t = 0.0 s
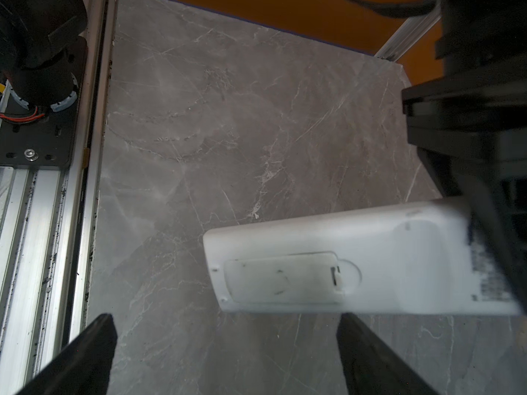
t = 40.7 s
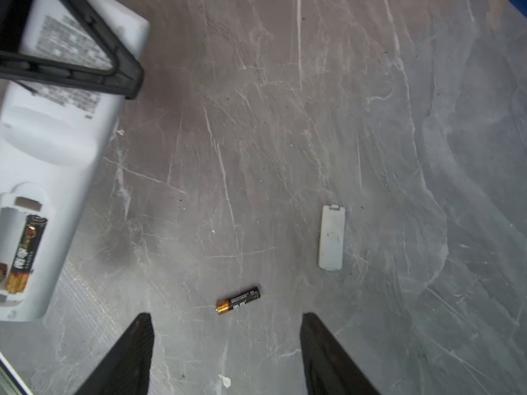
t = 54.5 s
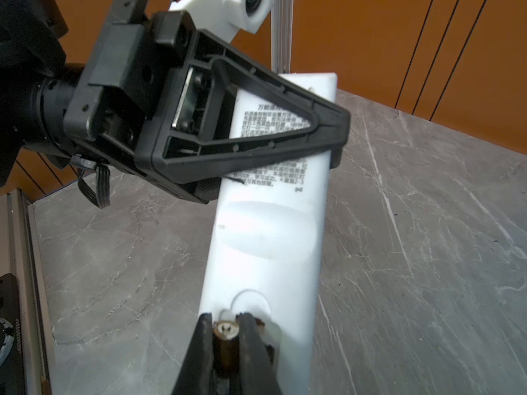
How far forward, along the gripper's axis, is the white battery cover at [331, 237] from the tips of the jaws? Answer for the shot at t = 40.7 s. 0.142m forward.
